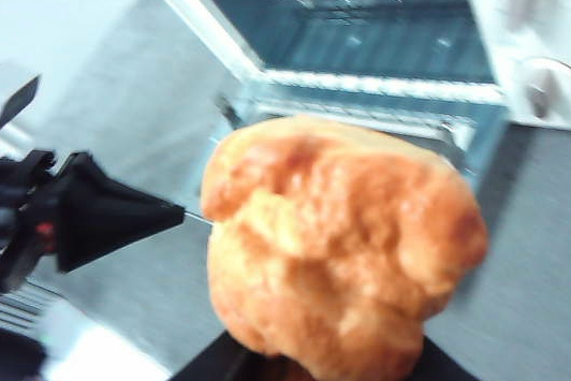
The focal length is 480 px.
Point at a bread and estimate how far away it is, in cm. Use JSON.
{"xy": [336, 252], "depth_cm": 7.6}
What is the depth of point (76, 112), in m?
0.799
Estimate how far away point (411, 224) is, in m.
0.075
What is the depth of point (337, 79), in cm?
46.0
